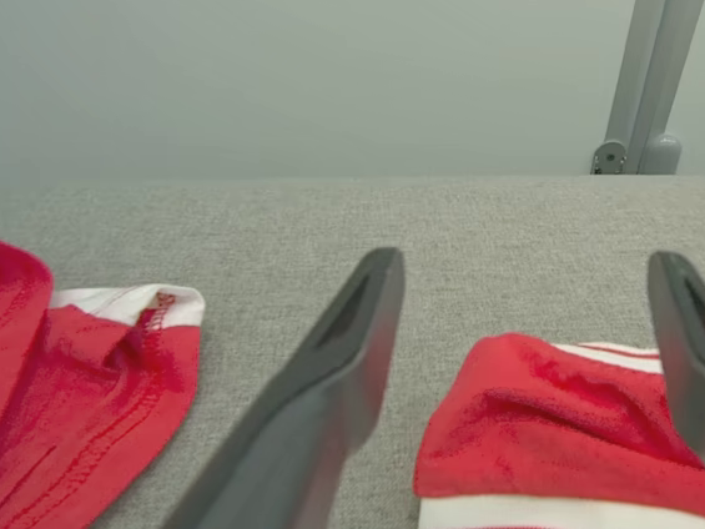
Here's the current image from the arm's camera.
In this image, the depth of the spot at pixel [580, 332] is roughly twenty-three centimetres.
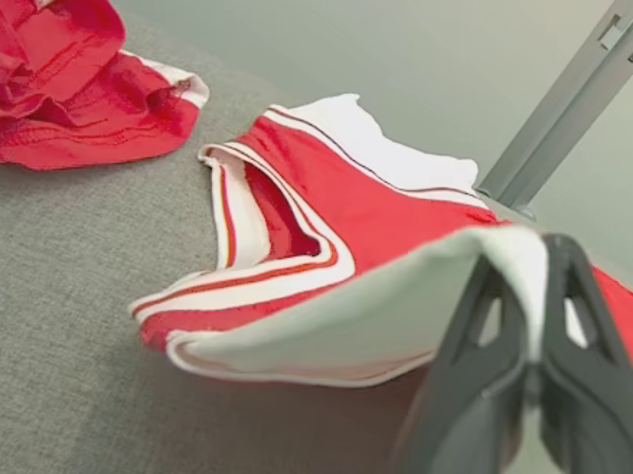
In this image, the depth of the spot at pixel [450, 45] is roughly seventy-five centimetres.
